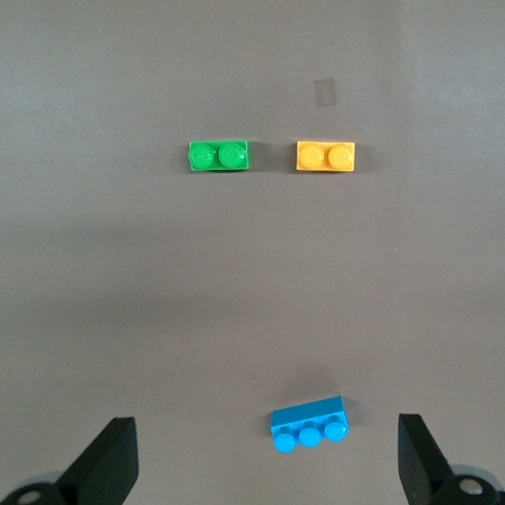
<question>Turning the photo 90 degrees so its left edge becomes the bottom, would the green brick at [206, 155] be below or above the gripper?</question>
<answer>below</answer>
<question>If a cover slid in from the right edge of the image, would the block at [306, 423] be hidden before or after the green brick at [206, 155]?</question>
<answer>before</answer>
